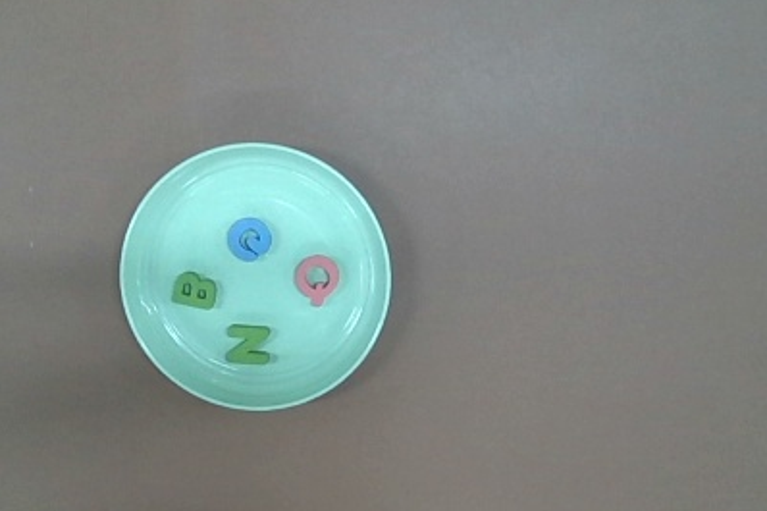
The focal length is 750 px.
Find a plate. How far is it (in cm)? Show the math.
Location: (253, 263)
Opposite edges: (120, 276), (390, 276)
Size in the image = 390 - 120 = 270 px
Real size ≈ 19.8 cm
Distance = focal length × real size / size in the image = 750 × 19.8 / 270 = 55.0 cm
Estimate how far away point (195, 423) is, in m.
0.591
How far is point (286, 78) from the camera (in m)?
0.545
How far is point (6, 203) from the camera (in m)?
0.565
